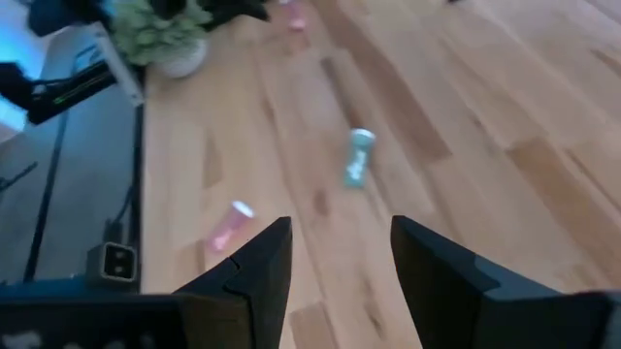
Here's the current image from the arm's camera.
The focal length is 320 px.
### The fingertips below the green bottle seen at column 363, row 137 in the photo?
Yes.

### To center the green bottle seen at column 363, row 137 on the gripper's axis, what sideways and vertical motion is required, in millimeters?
Move the gripper 42 millimeters to the right and 30 millimeters down.

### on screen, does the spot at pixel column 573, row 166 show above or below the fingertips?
The spot at pixel column 573, row 166 appears above the fingertips in the image.

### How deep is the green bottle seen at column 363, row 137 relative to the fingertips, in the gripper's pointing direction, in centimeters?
Approximately 25.3 centimeters.

